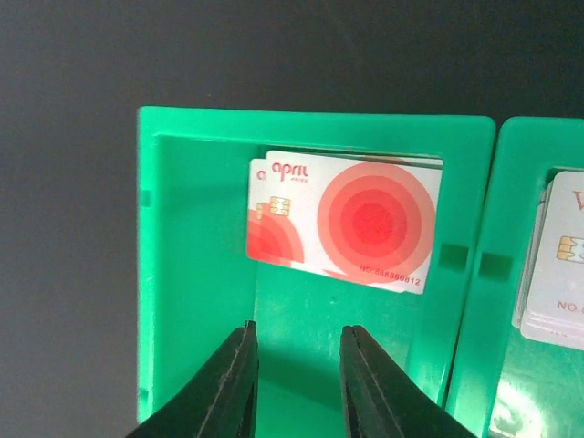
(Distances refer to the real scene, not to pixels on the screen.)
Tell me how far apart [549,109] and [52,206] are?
35.8cm

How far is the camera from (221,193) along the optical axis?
0.565 ft

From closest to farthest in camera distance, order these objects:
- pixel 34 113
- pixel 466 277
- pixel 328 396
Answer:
pixel 466 277
pixel 328 396
pixel 34 113

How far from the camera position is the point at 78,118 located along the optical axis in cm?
27.9

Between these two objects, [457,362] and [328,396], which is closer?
[457,362]

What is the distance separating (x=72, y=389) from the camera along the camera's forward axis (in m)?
0.34

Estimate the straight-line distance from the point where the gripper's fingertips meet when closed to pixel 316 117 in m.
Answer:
0.06

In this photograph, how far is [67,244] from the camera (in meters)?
0.31

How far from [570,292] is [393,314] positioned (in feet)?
0.24

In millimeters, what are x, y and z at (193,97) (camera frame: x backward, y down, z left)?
(-221, -76, 59)

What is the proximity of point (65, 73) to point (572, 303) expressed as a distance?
0.35 m

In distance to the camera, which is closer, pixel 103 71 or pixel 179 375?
pixel 179 375

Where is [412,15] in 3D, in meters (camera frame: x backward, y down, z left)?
(-0.156, -0.091, -0.055)

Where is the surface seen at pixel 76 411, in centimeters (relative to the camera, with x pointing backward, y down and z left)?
(-34.2, 18.6, 20.5)

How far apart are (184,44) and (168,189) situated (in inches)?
4.87

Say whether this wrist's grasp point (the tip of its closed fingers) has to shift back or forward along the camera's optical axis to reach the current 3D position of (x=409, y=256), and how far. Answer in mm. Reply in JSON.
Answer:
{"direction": "forward", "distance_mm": 61}

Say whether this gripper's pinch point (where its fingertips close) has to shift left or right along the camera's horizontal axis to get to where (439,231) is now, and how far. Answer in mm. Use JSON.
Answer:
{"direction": "right", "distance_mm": 36}

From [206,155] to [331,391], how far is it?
14.6 cm

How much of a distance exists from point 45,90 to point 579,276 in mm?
373

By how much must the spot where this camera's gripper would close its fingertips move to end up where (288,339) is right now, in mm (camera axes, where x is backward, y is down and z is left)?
(-114, 37, 3)

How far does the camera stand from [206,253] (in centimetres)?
17.0

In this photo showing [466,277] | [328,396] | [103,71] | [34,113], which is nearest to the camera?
[466,277]

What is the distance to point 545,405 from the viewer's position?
152mm

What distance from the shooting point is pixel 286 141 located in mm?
108

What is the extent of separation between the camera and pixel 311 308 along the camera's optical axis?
0.20m

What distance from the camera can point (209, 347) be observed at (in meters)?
0.18

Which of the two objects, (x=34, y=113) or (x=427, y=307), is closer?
(x=427, y=307)
